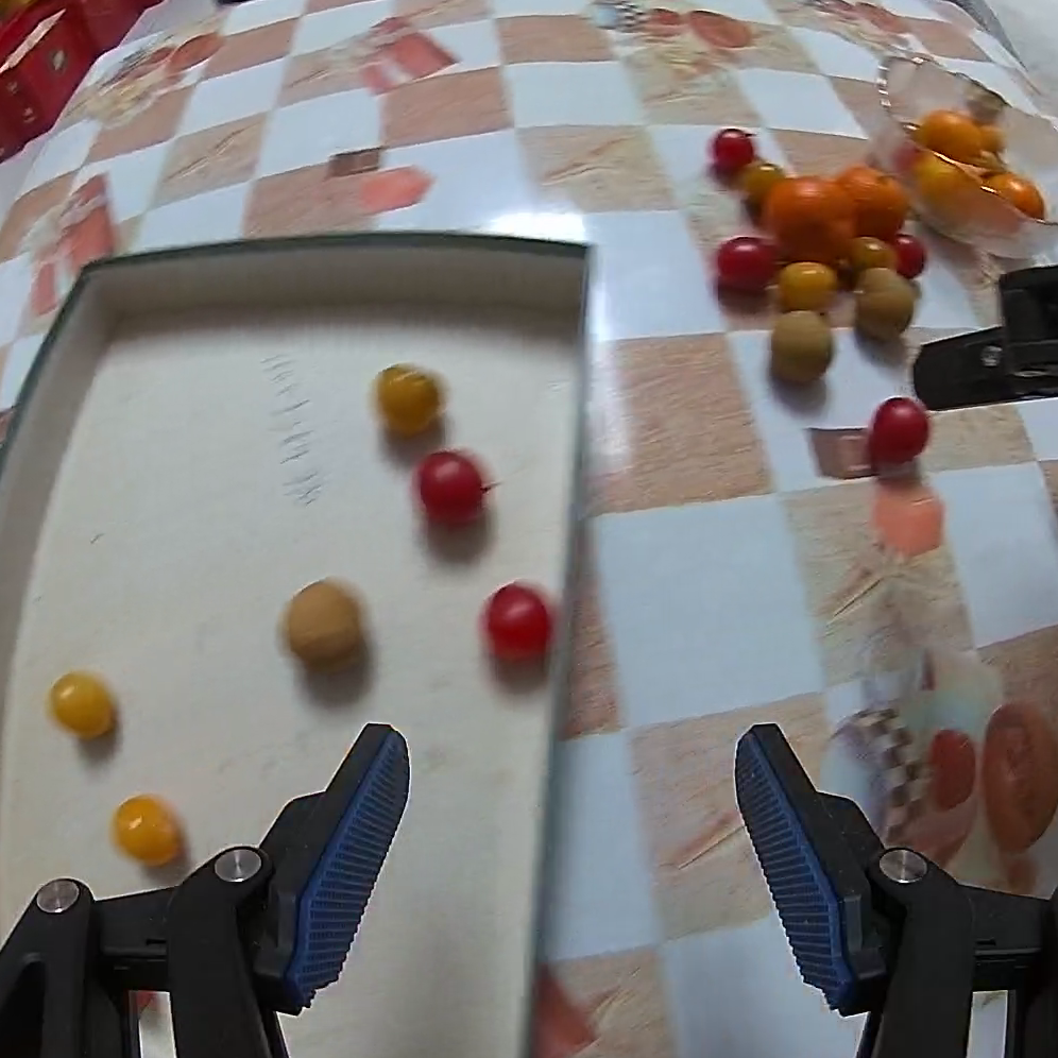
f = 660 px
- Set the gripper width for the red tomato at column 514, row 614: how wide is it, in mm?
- 19 mm
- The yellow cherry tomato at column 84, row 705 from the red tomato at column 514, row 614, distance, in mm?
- 141 mm
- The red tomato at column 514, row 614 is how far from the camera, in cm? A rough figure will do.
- 18 cm
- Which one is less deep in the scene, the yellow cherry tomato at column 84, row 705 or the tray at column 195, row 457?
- the yellow cherry tomato
